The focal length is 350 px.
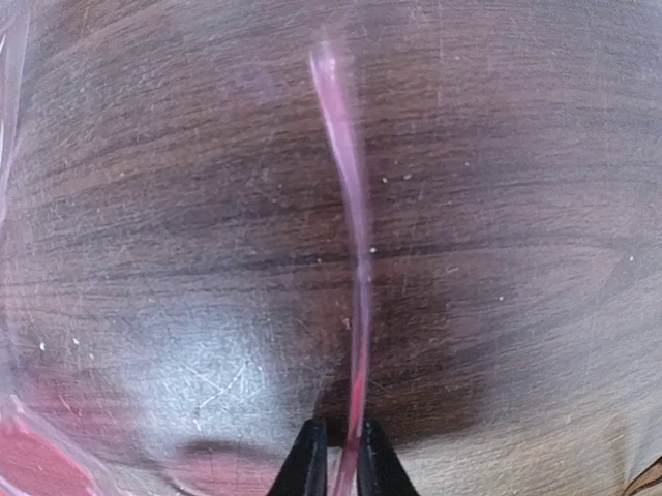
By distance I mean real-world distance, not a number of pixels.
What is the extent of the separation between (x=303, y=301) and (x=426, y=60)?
67 mm

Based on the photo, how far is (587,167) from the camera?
0.077 m

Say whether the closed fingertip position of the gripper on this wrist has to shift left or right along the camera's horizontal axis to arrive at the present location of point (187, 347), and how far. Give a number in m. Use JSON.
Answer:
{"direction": "left", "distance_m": 0.044}

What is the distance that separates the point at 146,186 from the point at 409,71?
0.239 feet

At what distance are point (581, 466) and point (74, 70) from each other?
0.227m

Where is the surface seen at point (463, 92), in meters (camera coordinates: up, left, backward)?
(0.037, -0.031, -0.076)

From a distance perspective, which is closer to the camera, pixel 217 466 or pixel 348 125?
pixel 348 125

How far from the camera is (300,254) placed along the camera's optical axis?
8.4 centimetres

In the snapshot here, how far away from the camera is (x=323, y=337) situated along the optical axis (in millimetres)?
88

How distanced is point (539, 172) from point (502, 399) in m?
0.066

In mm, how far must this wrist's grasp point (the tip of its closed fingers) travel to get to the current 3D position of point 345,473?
18

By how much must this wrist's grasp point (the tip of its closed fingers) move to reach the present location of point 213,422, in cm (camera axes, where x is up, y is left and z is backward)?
(0.0, 4.0, -0.3)

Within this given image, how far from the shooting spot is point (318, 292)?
86 mm

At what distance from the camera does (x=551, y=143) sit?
0.077 m

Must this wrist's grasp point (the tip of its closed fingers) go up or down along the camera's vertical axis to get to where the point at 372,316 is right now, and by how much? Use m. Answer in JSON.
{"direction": "up", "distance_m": 0.037}

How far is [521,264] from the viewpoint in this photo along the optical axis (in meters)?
0.083

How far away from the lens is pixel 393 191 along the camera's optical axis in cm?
8.1

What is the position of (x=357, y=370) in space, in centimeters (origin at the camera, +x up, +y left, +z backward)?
(-3.3, -0.6, -8.9)

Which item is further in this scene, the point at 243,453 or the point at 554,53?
the point at 243,453

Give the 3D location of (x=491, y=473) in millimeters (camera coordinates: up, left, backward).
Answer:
(-79, -54, -96)

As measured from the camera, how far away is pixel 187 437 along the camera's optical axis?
97mm

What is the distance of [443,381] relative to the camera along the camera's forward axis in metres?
0.089

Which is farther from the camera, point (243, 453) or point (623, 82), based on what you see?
point (243, 453)

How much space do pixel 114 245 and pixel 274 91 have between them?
61 mm

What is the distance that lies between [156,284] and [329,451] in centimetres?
7.0
